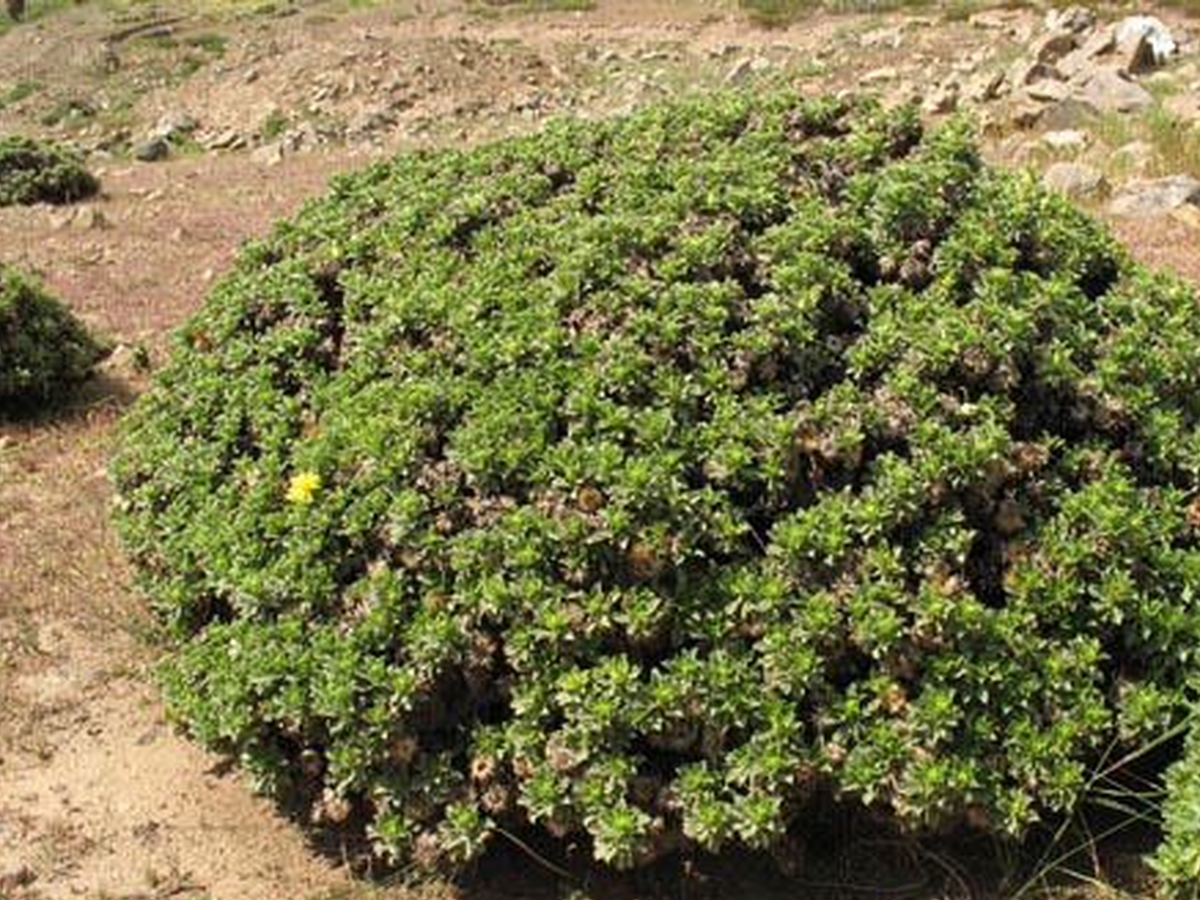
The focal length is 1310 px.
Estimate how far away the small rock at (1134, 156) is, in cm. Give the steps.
Endpoints: (1114, 155), (1154, 155)
Actual span: about 33.9 cm
Span in pixels = 1154 - 1114 = 40 px
Depth = focal length * actual span / span in pixels = 1310 * 33.9 / 40 = 1110.2 cm
